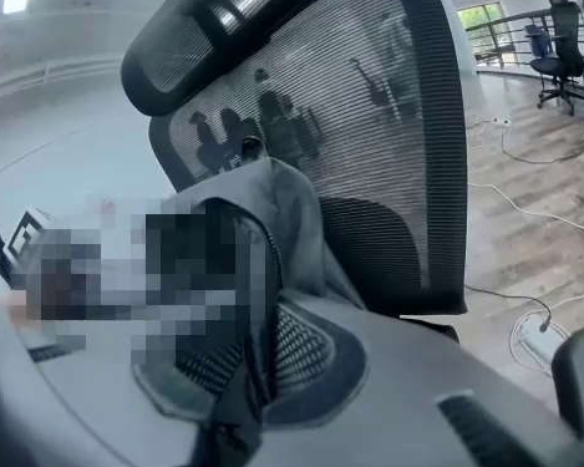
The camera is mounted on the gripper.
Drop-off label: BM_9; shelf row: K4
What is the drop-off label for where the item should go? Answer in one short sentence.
The drop-off label is BM_9.
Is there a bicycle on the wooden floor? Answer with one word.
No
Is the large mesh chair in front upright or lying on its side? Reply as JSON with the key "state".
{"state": "upright"}
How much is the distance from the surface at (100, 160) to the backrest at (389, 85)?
About 277 cm, straight-line.
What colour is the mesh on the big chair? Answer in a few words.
Black or dark grey
